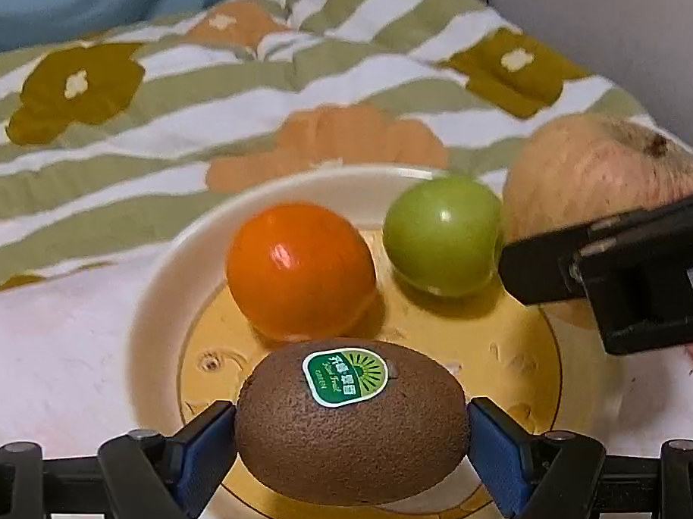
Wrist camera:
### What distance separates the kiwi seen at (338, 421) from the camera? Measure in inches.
5.0 in

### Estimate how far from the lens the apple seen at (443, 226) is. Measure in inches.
9.1 in

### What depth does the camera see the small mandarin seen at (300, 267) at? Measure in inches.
8.5 in

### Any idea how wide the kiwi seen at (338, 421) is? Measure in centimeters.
5.7 cm

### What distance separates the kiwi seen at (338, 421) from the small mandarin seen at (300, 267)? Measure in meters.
0.098 m

